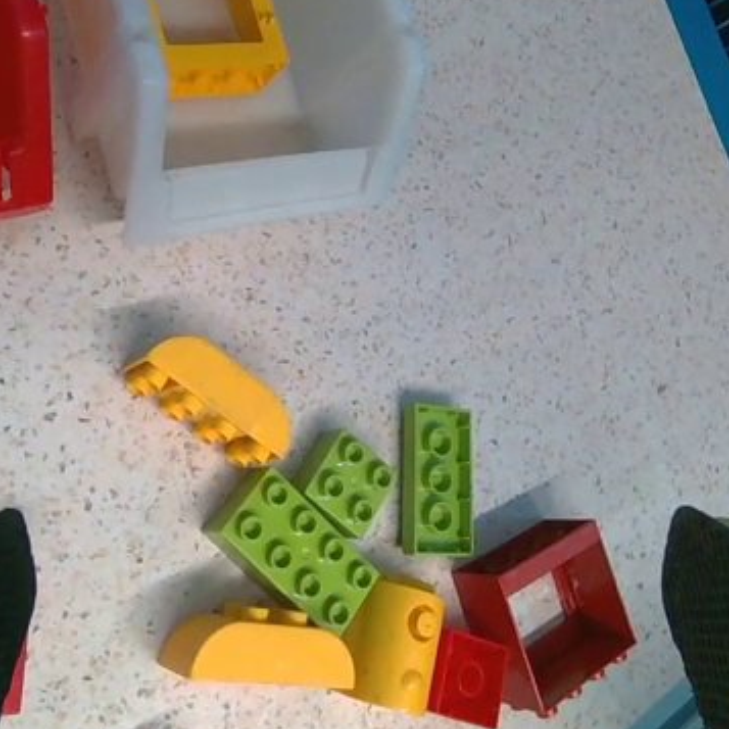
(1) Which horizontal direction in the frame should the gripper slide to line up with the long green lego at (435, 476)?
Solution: right
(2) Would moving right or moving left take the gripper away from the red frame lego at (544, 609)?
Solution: left
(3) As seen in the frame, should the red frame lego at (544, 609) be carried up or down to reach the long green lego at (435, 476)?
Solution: up
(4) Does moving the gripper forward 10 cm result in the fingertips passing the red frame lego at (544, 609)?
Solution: no
